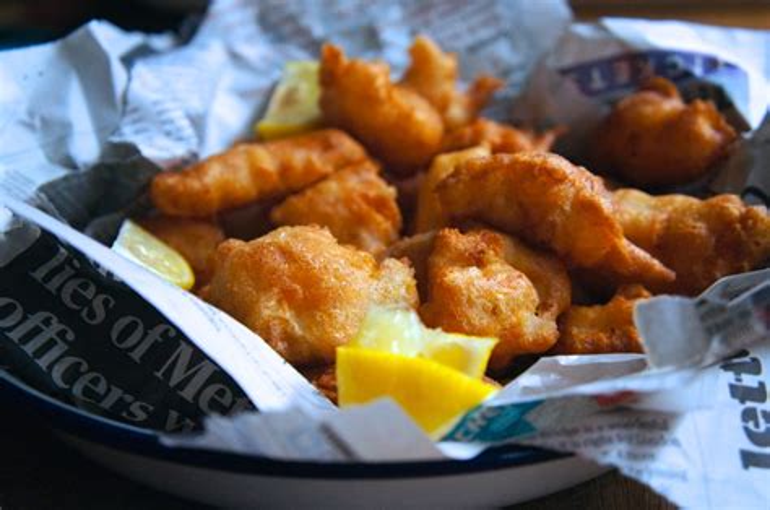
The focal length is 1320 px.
How far does the fried fish piece located at <549, 211> lie from the point of view of this shot?
(A) 13 in (B) 32 in (C) 20 in
(C)
Can you tell how far the lemon slice located at <408, 385> is from the camera?
(A) 62 in (B) 17 in (C) 32 in (D) 9 in
(B)
What's the depth of pixel <704, 419> in this frame?
(A) 12 in (B) 18 in
(B)
Distance from camera to pixel <434, 348>: does it exceed 30 in?
(A) Yes (B) No
(B)
How distant is the fried fish piece located at <549, 211> from the lemon slice located at <408, 385>?
(A) 5 in (B) 9 in
(A)
How far away from the viewer does pixel <181, 388> sit?
(A) 3 in (B) 18 in (C) 5 in (D) 9 in
(B)
Depth reading at pixel <195, 341>?
(A) 10 in (B) 18 in (C) 33 in (D) 5 in
(B)
